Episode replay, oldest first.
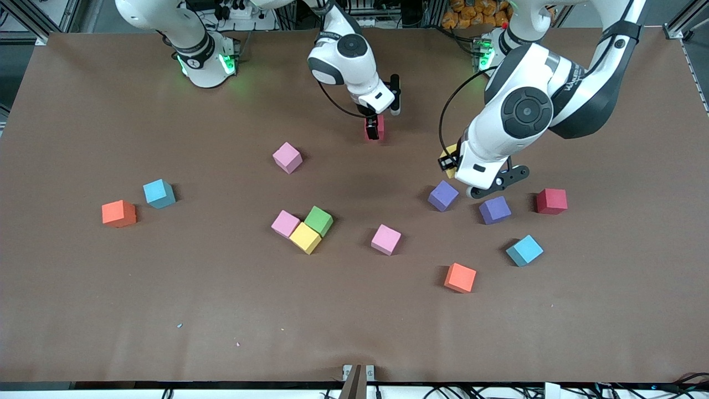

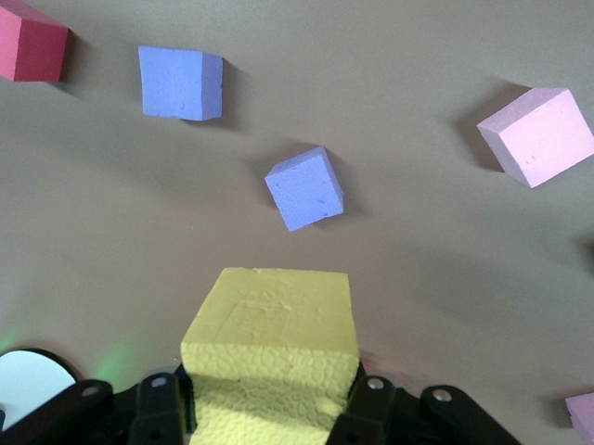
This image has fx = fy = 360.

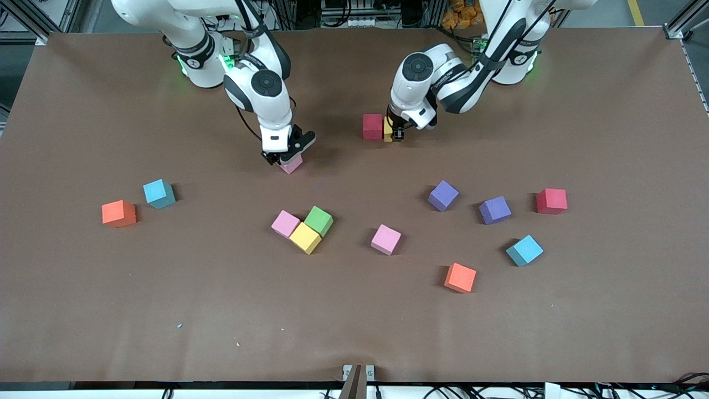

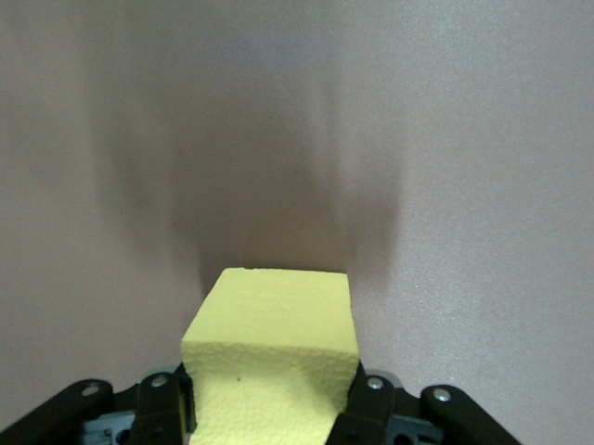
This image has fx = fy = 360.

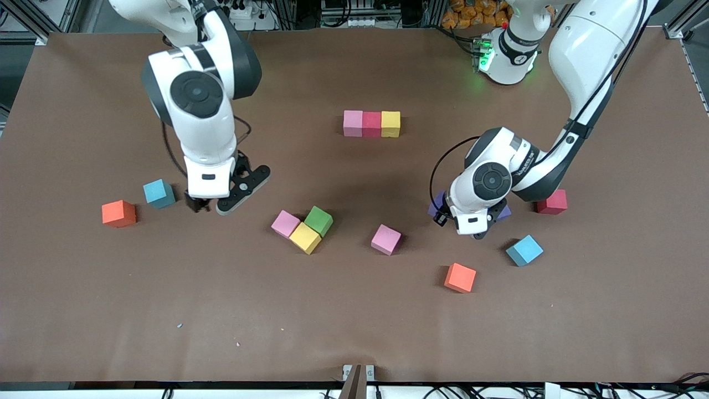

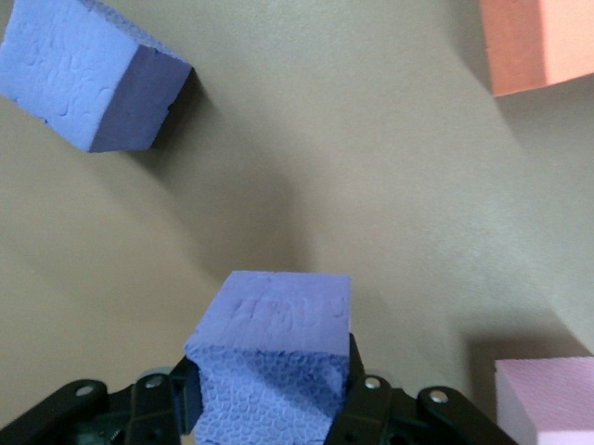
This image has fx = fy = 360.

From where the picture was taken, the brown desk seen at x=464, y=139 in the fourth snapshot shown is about 15 centimeters away.
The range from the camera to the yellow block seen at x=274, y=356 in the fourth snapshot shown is 11 centimeters.
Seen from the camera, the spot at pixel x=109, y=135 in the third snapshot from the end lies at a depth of 17 centimeters.
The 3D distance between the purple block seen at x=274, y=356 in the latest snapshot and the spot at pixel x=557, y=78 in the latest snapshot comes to 15 centimeters.
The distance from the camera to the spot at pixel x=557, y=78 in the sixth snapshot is 14 centimeters.
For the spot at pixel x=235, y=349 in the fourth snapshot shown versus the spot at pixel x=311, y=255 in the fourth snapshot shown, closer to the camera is the spot at pixel x=235, y=349 in the fourth snapshot shown.
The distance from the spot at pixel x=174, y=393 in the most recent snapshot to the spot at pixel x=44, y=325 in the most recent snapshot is 24 centimeters.
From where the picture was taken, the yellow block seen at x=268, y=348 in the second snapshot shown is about 11 centimeters away.
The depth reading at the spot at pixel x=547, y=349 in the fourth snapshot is 16 centimeters.
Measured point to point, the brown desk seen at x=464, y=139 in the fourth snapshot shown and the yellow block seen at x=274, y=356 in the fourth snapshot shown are 12 centimeters apart.
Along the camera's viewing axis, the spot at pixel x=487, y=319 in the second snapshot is 44 centimeters out.
